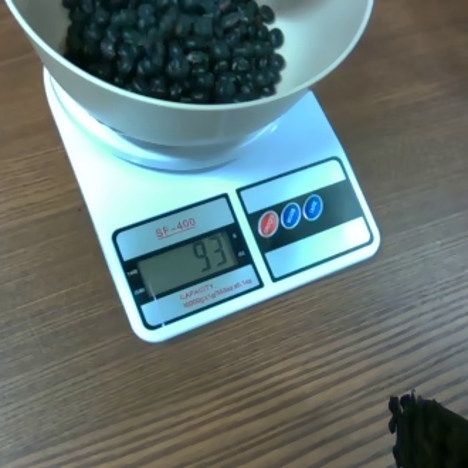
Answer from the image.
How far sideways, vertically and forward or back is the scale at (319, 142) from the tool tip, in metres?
0.075 right, then 0.013 up, then 0.203 forward
